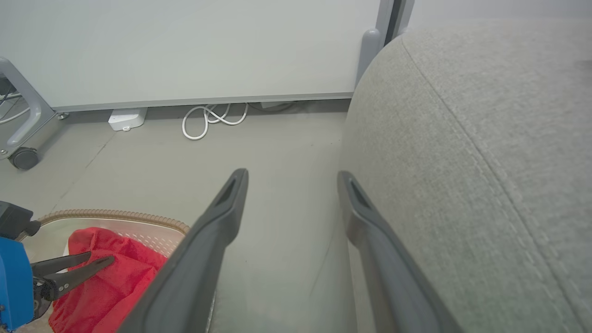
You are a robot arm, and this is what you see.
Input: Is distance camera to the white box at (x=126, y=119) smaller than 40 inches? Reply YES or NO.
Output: YES
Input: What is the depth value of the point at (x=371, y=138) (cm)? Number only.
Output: 22.3
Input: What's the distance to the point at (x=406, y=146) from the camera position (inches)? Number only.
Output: 6.6
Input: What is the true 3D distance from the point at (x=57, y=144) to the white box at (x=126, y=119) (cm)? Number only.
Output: 22.5
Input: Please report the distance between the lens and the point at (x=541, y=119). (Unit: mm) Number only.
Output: 116
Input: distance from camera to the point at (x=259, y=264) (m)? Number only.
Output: 0.416
